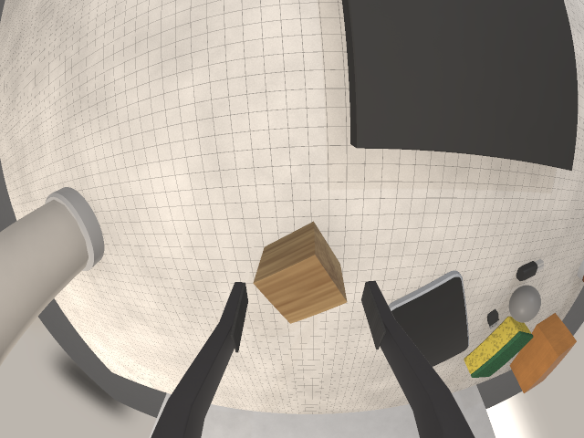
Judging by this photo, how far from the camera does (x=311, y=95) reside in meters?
0.12

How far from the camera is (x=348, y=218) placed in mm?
156

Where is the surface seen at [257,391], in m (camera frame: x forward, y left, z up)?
(0.278, 0.050, -0.252)

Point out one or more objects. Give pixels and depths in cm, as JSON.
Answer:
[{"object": "sponge", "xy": [498, 348], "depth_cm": 18.7}, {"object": "phone", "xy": [435, 318], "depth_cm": 18.3}, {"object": "block", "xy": [300, 275], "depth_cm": 12.7}, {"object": "plug", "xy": [529, 269], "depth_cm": 15.3}, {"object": "ball", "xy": [525, 303], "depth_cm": 15.0}]

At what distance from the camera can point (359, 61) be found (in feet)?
0.32

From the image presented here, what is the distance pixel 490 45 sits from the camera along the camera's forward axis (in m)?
0.08

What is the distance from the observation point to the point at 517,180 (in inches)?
5.14

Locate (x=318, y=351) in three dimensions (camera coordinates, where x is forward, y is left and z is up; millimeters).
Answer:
(221, -28, -140)

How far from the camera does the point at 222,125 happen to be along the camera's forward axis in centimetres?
13.5

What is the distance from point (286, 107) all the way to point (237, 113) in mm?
30

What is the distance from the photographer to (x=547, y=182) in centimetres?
12.6

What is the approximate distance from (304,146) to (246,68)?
60 mm

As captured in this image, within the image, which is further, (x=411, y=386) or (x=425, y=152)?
(x=425, y=152)

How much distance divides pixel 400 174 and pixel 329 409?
0.38 metres

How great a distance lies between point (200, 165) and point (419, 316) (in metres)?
0.22

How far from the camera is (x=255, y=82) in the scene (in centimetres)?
12.3

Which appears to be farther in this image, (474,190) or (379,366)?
(379,366)
